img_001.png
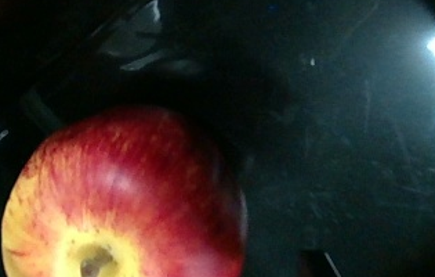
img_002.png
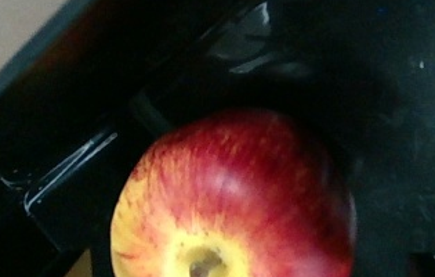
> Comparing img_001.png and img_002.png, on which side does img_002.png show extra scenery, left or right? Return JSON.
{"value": "left"}
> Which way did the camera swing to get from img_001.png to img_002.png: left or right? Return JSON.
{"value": "left"}
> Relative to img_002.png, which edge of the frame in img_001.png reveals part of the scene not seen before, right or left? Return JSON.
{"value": "right"}
